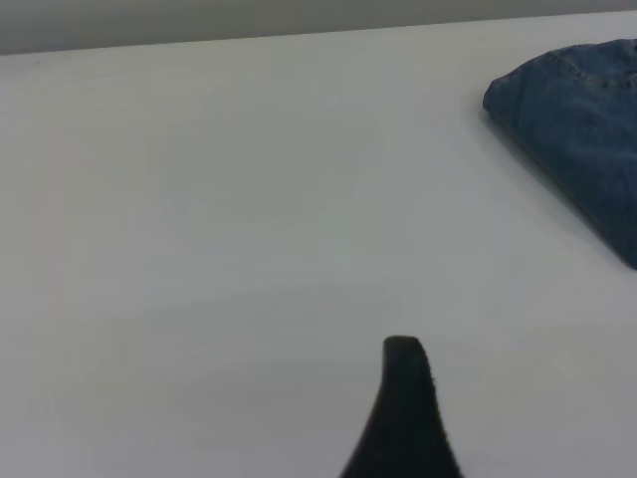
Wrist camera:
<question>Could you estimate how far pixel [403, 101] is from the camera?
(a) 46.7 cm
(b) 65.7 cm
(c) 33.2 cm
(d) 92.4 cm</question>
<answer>(b)</answer>
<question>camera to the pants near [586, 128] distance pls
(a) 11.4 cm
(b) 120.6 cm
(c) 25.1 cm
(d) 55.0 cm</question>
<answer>(d)</answer>
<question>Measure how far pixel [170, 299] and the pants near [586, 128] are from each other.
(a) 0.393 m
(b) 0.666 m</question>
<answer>(a)</answer>
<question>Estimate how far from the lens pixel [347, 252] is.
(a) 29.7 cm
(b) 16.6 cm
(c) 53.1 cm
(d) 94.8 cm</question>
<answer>(c)</answer>
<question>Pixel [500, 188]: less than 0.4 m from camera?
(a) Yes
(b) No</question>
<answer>(b)</answer>
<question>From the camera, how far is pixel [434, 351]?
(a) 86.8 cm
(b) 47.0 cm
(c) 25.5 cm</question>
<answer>(b)</answer>
